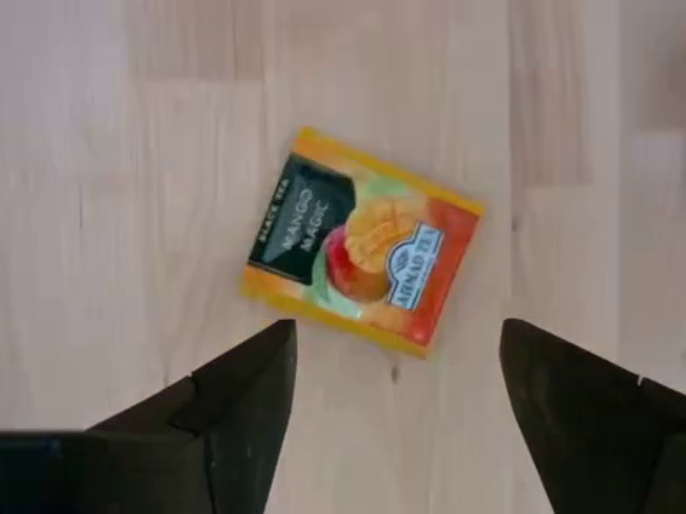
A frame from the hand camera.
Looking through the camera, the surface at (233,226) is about 0.17 m away.
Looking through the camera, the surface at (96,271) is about 0.17 m away.
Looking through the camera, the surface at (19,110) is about 0.16 m away.
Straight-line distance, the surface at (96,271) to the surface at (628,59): 0.22 m.
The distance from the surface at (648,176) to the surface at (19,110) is 0.24 m.
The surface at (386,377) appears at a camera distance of 0.18 m.
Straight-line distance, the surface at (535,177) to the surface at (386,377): 0.10 m.
